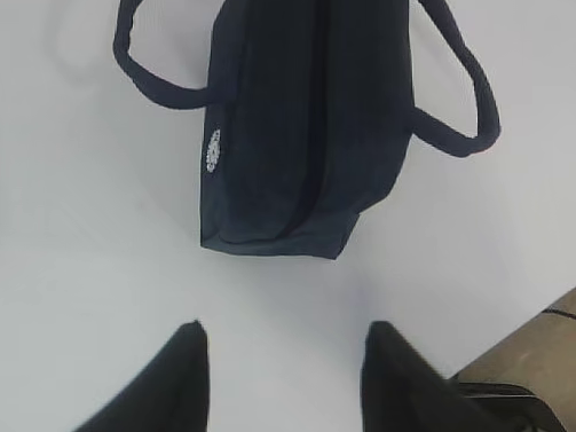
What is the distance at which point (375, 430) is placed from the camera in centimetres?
10.9

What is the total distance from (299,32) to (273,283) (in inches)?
8.94

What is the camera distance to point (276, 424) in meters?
0.477

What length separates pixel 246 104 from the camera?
1.192 feet

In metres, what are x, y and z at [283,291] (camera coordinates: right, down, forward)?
(-0.004, 0.068, 0.507)

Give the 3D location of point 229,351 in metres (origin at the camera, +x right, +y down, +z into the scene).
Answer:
(-0.051, 0.117, 0.489)

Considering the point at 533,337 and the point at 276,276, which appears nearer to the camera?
the point at 276,276

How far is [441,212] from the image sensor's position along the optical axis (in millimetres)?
542

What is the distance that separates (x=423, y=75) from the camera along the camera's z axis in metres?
0.578

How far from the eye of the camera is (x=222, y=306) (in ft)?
1.635

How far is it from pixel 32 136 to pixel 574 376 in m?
1.338

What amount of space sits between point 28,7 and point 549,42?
0.538m

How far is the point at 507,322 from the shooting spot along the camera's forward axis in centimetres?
52.2

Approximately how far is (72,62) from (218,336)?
0.989ft

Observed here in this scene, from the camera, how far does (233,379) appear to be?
1.584 feet

